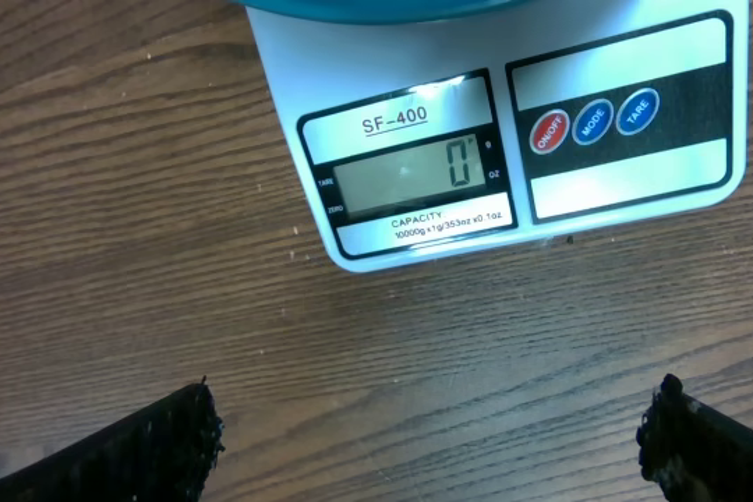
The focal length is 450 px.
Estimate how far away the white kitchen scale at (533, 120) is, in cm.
15.2
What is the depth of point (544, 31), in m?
0.141
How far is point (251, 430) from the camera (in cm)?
22.3
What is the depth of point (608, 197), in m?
0.160
